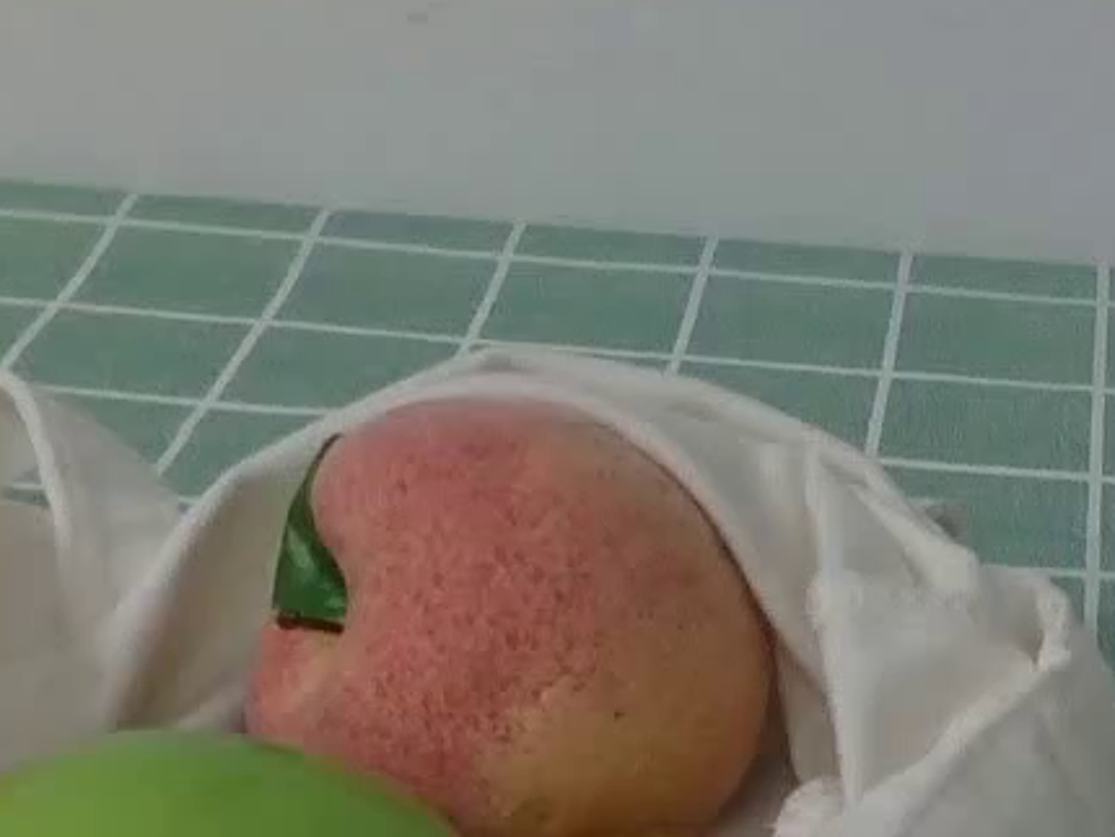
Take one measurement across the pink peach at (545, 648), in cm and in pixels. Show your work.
Real size ≈ 7.5 cm
Edges: (311, 506), (752, 774)
Size in pixels = √((752 − 311)² + (774 − 506)²) = 516 px
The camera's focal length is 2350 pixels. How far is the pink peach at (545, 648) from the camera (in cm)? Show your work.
Distance = focal length × real size ÷ size in pixels = 2350 × 7.5 ÷ 516 = 34.2 cm
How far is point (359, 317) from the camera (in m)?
0.558
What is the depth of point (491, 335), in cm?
55.3
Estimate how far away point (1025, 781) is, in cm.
31.2
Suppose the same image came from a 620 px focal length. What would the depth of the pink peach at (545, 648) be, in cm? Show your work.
Distance = focal length × real size ÷ size in pixels = 620 × 7.5 ÷ 516 = 9.0 cm
